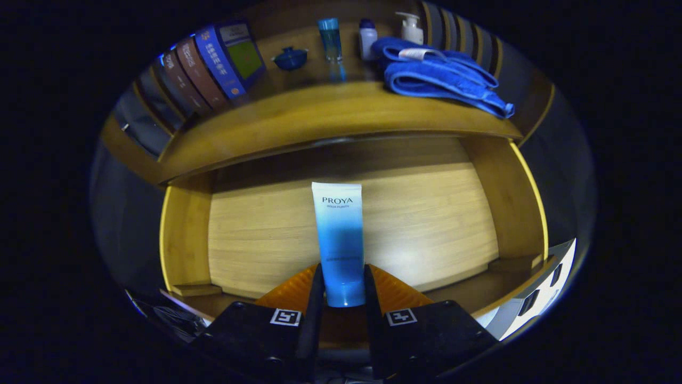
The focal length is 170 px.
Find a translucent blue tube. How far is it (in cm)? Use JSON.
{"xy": [337, 198], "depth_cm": 12.4}
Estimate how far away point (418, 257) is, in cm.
17.6
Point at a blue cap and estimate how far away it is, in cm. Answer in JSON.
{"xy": [344, 294], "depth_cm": 10.9}
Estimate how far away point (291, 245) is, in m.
0.195
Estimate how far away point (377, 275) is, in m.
0.115
